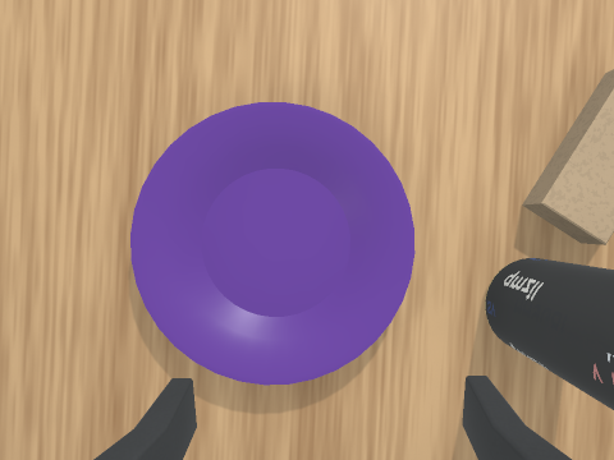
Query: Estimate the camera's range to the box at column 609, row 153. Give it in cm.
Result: approx. 22.9 cm
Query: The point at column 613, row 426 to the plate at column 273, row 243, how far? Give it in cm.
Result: approx. 22.4 cm
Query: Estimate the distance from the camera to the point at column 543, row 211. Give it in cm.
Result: approx. 24.0 cm
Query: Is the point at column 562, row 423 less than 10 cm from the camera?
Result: no
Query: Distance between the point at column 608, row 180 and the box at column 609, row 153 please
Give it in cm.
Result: approx. 1.4 cm
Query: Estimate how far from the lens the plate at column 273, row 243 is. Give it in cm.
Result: approx. 25.0 cm
